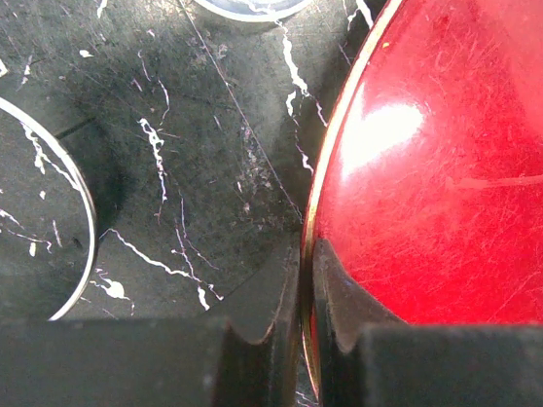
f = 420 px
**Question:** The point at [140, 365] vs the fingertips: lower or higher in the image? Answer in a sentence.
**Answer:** In the image, the point at [140, 365] appears lower than the fingertips.

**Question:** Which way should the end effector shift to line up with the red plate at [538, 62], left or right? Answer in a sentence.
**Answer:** Measured against the claw, the red plate at [538, 62] lies right.

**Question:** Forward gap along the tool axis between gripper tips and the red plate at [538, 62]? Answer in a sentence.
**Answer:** Counting only the direction the gripper points, the red plate at [538, 62] is ahead of the jaw tips by 0.045 m.

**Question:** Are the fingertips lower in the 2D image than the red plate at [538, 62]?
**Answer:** Yes.

